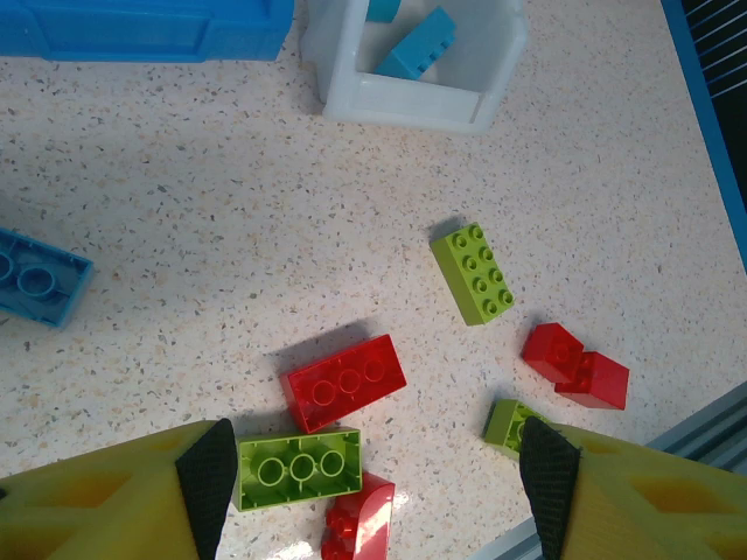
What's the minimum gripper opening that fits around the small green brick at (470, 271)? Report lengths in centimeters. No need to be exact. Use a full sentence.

The physical width of the small green brick at (470, 271) comes out to 4 centimeters.

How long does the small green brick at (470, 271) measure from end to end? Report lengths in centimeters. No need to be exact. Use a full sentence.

Measured end to end, the small green brick at (470, 271) is approximately 6 centimeters.

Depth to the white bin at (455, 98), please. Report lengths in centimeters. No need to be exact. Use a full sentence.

Measured from the camera, the white bin at (455, 98) is 29 centimeters away.

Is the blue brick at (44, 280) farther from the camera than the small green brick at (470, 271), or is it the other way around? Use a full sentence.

Of the blue brick at (44, 280) and the small green brick at (470, 271), the more distant from the viewpoint is the small green brick.

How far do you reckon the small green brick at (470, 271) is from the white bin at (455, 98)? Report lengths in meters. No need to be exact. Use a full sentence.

The direct distance between the small green brick at (470, 271) and the white bin at (455, 98) works out to 0.11 meters.

